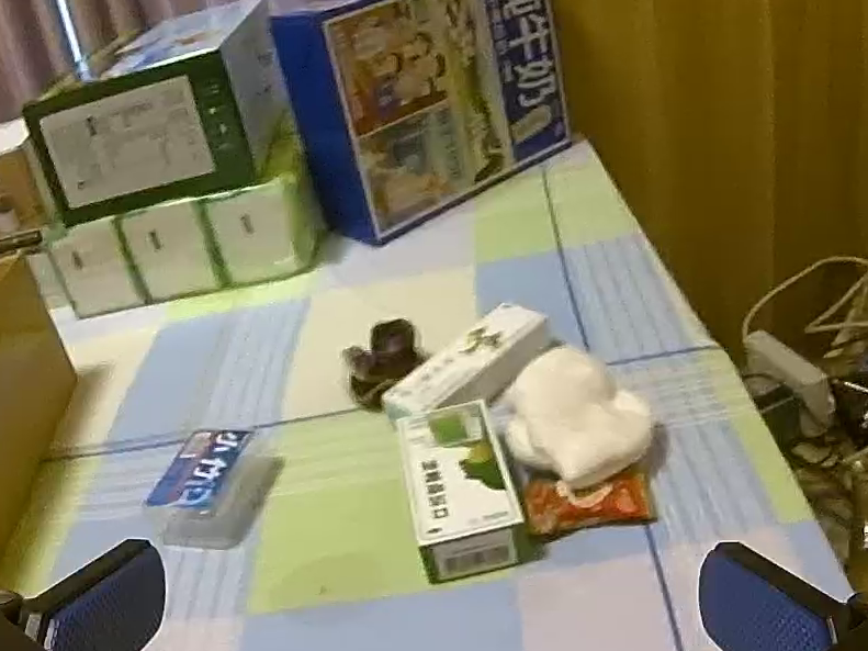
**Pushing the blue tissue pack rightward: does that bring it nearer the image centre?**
yes

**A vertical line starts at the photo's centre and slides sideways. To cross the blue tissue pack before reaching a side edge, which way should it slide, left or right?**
left

